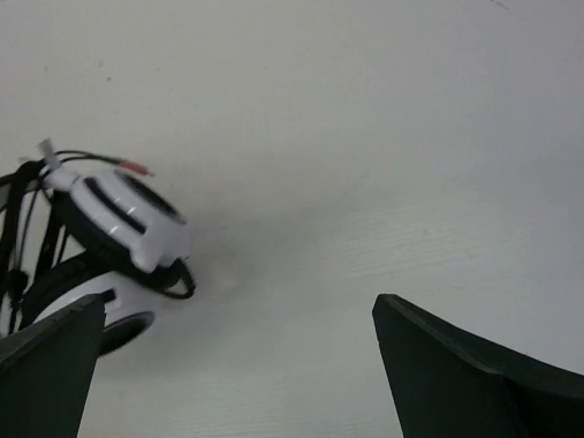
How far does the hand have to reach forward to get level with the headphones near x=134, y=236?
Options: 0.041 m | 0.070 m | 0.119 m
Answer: 0.119 m
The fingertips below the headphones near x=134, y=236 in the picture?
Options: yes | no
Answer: yes
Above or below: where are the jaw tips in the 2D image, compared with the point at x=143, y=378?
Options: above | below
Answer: above
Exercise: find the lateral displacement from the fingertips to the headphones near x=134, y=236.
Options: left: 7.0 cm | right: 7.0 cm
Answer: left: 7.0 cm
